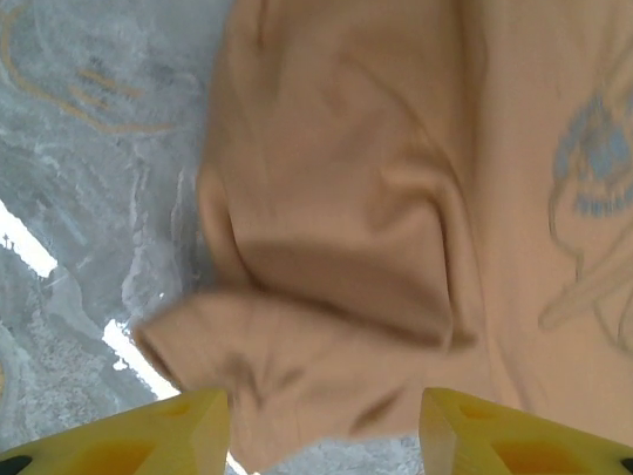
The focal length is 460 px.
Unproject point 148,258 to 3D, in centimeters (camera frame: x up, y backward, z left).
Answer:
(-0.7, -15.1, 5.6)

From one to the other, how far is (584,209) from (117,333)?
18.2 centimetres

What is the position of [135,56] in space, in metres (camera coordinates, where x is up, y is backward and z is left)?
(0.053, -0.134, 0.053)

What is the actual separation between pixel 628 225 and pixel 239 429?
17.3cm

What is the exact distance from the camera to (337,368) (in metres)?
0.154

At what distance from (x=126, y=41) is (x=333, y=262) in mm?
92

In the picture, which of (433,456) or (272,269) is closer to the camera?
(433,456)

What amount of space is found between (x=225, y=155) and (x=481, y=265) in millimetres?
104

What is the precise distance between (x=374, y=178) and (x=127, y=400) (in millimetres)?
118

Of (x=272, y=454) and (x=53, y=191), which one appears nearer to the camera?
(x=53, y=191)

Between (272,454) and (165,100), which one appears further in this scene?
(272,454)

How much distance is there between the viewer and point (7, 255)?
142 mm

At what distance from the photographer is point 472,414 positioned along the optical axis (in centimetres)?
7.6

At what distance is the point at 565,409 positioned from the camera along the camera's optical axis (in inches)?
8.21

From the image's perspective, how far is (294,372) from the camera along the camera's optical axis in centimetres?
15.0

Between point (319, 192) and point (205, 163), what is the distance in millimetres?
36

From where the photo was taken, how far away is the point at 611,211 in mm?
184

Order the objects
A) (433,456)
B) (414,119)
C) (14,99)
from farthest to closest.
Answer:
(414,119)
(14,99)
(433,456)

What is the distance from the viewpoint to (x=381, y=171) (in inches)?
6.05

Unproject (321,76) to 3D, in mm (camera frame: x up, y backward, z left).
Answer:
(49, -141, -2)

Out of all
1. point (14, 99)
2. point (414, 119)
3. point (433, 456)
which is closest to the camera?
point (433, 456)

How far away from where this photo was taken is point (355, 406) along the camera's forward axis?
0.162 meters

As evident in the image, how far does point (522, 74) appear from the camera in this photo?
159 millimetres
